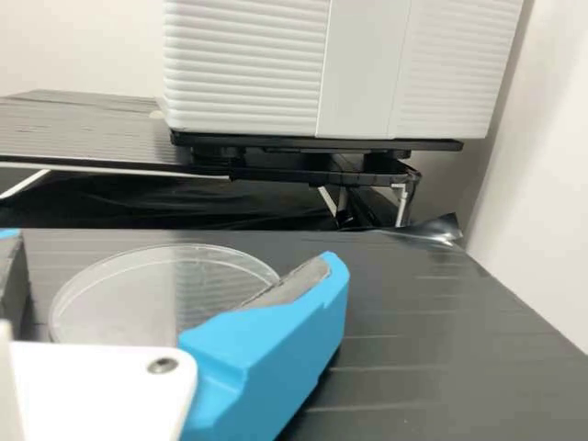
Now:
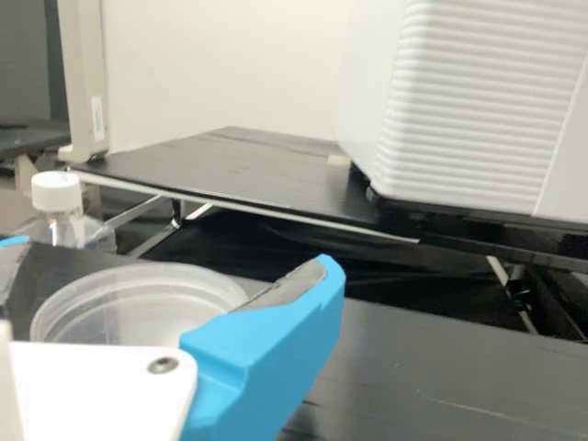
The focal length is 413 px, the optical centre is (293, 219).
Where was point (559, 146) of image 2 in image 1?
[324, 66]
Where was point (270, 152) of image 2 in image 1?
[84, 112]
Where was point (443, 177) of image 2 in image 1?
[227, 106]
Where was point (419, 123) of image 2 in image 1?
[192, 50]
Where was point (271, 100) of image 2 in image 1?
[90, 60]
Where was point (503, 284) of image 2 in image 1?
[334, 216]
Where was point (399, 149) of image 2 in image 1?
[177, 79]
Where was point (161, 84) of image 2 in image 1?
out of view
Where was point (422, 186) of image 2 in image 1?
[208, 117]
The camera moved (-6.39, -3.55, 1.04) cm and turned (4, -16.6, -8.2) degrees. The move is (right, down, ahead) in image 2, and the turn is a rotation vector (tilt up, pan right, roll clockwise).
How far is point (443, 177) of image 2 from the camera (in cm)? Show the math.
Same point in image 1: (227, 106)
Lens distortion: small
Corrected for the turn = (227, 106) rotated by (-4, 16.6, 8.2) degrees = (362, 137)
Shift in x = 362 - 443 = -81 px
Pixels from centre = 362 - 293 = 69 px
Depth = (focal length * move right - pixels from centre * move ahead) / shift = (413 * (-6.39) - 69 * 1.04) / (-81) = (-2639.07 - 71.76) / (-81) = -2710.83 / (-81) = 33.5 cm
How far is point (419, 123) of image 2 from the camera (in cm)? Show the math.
Same point in image 1: (192, 50)
Lens distortion: small
Corrected for the turn = (192, 50) rotated by (-4, 16.6, 8.2) degrees = (336, 82)
Shift in x = 336 - 419 = -83 px
Pixels from centre = 336 - 293 = 43 px
Depth = (focal length * move right - pixels from centre * move ahead) / shift = (413 * (-6.39) - 43 * 1.04) / (-83) = (-2639.07 - 44.72) / (-83) = -2683.79 / (-83) = 32.3 cm
